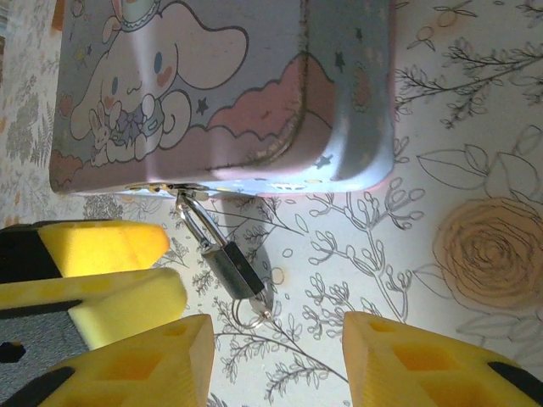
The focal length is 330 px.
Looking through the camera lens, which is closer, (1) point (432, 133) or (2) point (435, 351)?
(2) point (435, 351)

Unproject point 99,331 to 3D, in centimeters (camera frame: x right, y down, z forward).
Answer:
(-4.9, 3.6, 9.2)

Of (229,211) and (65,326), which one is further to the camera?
(229,211)

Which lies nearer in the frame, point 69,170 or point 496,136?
point 496,136

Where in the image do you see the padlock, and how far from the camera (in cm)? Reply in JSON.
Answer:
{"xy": [231, 270], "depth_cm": 15.9}

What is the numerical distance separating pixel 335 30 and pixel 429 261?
0.296 ft

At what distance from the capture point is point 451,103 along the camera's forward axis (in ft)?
0.42

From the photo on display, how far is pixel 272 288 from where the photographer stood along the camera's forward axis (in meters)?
0.17

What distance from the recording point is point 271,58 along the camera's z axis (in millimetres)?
88

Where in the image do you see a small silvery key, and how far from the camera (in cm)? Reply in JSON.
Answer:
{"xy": [262, 308], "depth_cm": 17.7}

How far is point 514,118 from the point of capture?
115 millimetres

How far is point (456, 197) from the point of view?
4.88 inches

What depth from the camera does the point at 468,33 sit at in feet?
0.41

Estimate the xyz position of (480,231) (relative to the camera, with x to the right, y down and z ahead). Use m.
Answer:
(0.074, 0.010, 0.118)

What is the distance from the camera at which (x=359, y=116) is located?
105 mm

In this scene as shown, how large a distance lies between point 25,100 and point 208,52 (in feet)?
1.78

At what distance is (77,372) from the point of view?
6.2 centimetres

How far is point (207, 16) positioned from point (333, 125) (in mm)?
57

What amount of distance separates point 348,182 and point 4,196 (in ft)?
2.00
